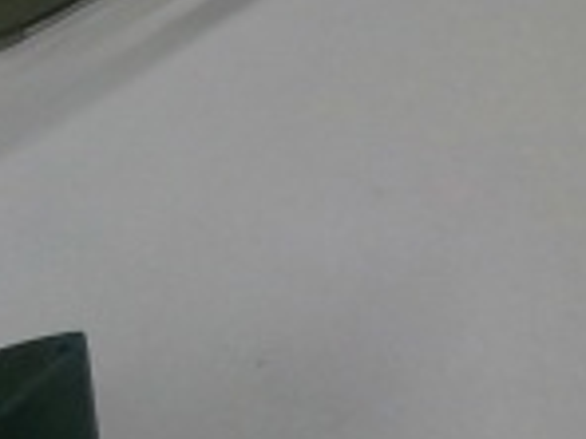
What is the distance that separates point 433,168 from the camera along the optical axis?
0.638ft

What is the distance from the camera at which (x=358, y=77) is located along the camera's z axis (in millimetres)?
217

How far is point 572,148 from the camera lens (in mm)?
202

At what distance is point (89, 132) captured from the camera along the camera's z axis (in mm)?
199

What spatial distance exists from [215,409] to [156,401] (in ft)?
0.033

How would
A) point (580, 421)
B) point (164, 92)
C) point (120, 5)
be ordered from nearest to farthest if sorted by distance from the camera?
point (580, 421) < point (164, 92) < point (120, 5)

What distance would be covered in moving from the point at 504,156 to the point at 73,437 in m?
0.140

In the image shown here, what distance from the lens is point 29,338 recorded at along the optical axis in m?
0.159

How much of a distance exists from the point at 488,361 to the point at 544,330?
14 millimetres

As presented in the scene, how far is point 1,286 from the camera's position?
16.7 cm

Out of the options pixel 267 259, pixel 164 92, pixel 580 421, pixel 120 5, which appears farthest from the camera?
pixel 120 5

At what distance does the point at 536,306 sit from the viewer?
166 millimetres

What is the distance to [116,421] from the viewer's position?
0.147 metres

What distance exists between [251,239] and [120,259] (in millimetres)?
25

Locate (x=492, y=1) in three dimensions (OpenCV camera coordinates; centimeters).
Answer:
(5.7, -6.2, 24.6)

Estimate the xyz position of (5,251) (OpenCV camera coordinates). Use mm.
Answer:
(-53, 7, 174)

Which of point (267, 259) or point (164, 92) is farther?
point (164, 92)

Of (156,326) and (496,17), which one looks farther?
(496,17)

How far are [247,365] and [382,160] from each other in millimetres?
64

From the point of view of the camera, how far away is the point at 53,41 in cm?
22.2

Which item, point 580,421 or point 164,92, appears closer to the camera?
point 580,421

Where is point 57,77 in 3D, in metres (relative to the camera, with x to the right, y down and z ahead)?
(-0.052, -0.032, 0.212)
